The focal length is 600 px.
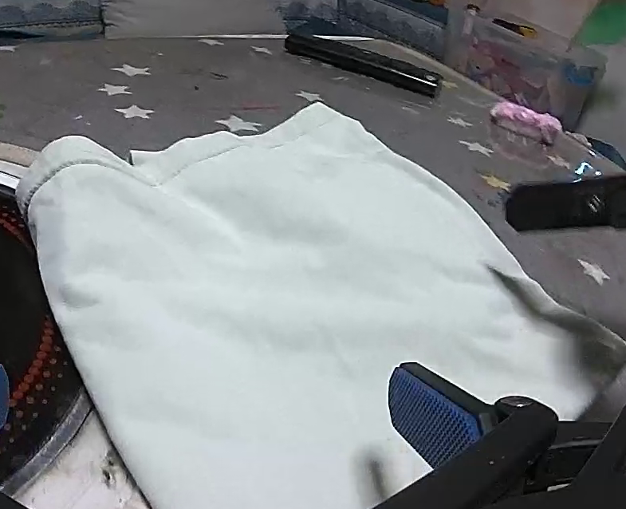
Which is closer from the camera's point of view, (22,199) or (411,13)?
(22,199)

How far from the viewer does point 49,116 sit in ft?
1.170

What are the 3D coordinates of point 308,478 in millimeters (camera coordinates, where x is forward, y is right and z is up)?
(170, 0, -67)

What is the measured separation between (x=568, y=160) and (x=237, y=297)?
0.392 m

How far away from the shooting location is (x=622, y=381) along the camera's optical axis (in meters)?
0.256

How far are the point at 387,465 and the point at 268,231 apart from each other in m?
0.113

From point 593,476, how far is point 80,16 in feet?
6.297

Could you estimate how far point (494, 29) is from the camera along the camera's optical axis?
1.505 metres

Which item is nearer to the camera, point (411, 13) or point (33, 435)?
point (33, 435)

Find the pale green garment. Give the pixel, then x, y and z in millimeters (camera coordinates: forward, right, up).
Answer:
(260, 301), at (224, -20, -18)

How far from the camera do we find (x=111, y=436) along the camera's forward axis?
172mm

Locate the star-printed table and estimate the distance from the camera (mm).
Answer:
(116,93), 410 mm

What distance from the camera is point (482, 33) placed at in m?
1.543

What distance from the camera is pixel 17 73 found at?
0.411 meters

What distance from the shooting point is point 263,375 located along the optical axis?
0.660ft

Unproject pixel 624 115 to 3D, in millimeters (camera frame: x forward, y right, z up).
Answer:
(1502, 916, 375)

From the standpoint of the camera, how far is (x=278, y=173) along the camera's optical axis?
0.268 metres

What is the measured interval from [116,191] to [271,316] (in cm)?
8.4

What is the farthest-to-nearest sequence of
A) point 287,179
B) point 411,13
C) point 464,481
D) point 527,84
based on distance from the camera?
1. point 411,13
2. point 527,84
3. point 287,179
4. point 464,481
